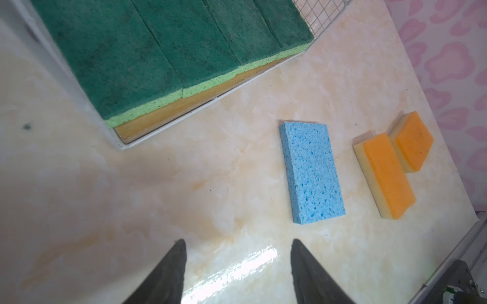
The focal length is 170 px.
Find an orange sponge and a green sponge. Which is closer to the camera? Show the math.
Orange sponge: at (389, 186), depth ≈ 26.2 cm
Green sponge: at (125, 75), depth ≈ 14.0 cm
Depths: 14.0 < 26.2
Closer to the camera: green sponge
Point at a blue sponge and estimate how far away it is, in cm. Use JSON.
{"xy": [317, 200], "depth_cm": 21.0}
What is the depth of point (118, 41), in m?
0.144
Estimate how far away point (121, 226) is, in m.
0.144
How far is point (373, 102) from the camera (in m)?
0.335
